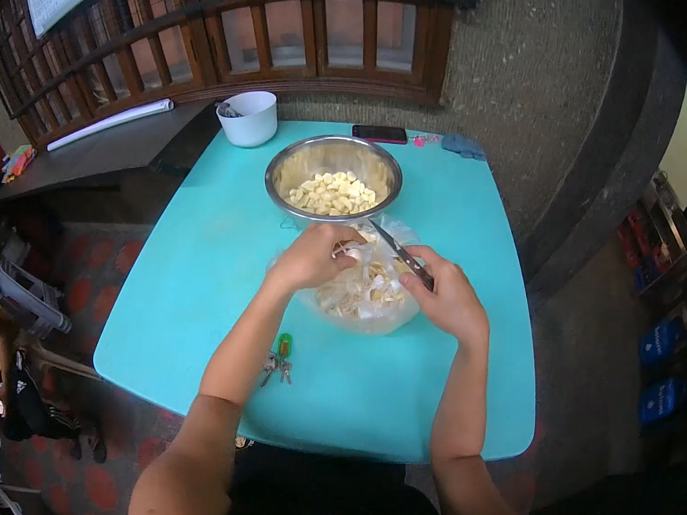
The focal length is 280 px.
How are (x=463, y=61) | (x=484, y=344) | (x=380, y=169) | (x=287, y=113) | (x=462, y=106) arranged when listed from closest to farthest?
(x=484, y=344) → (x=380, y=169) → (x=463, y=61) → (x=462, y=106) → (x=287, y=113)

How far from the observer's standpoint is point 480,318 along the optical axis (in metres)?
0.27

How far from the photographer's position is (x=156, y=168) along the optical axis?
0.56 m

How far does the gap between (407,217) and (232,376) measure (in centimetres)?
49.5

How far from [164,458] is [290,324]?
1.050ft

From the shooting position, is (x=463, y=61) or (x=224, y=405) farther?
(x=463, y=61)

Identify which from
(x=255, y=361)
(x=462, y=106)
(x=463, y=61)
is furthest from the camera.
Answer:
(x=462, y=106)

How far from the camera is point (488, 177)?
2.350 ft

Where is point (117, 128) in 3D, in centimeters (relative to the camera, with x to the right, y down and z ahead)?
(-84.6, -52.2, 72.2)

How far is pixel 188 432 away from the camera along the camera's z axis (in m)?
0.20

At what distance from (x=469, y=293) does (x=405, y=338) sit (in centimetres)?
18.9

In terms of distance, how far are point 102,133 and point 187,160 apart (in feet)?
1.79

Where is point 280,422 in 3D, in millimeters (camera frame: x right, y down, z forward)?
(-93, 260, 375)

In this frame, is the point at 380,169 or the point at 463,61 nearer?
the point at 380,169

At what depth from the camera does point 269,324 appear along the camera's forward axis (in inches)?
11.95

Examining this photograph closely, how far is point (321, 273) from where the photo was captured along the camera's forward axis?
318mm

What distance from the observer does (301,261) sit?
30.3 cm

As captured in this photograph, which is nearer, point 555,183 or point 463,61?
point 463,61

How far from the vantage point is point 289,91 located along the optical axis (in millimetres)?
768

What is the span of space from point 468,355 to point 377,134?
27.41 inches

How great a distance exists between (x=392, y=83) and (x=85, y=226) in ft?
7.61

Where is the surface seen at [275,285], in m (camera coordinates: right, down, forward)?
(-0.074, 0.030, 0.297)

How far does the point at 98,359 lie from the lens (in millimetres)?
371
